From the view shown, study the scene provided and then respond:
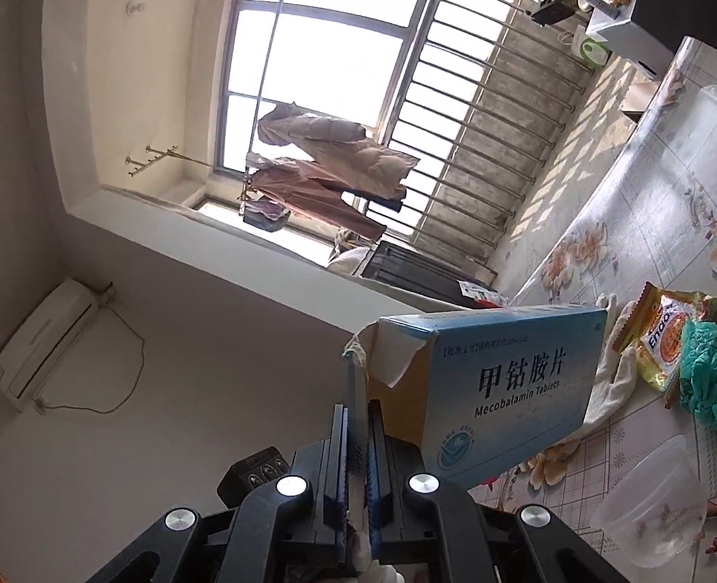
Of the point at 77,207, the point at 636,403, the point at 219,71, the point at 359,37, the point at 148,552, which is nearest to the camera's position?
the point at 148,552

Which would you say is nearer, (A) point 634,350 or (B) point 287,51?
(A) point 634,350

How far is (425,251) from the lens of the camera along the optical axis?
9.214ft

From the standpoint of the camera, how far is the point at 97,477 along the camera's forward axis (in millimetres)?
1148

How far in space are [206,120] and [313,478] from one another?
10.516 feet

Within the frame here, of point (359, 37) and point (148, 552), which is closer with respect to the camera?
point (148, 552)

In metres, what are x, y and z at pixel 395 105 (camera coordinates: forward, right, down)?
(2.120, 0.241, -1.213)

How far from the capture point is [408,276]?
1.906 metres

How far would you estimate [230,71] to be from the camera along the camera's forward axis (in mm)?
2386

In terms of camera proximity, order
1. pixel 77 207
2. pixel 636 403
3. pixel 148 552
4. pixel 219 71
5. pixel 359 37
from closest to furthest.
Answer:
1. pixel 148 552
2. pixel 636 403
3. pixel 77 207
4. pixel 359 37
5. pixel 219 71

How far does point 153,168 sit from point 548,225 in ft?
9.395

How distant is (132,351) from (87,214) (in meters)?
0.811

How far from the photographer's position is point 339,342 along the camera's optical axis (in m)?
1.517

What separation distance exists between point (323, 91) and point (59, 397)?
256.0 cm

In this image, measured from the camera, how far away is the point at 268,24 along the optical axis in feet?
6.782

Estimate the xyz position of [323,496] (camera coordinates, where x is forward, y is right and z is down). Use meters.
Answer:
(0.073, -0.008, 0.047)

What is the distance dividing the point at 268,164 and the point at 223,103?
101.1 cm

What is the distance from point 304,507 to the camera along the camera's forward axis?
0.227 feet

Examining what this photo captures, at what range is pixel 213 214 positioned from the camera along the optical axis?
3047 mm

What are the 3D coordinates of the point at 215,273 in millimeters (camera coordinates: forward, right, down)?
(1500, -625, -89)

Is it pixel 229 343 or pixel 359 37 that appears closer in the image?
pixel 229 343

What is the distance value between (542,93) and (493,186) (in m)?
0.756

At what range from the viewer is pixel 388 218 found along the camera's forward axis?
8.905 ft
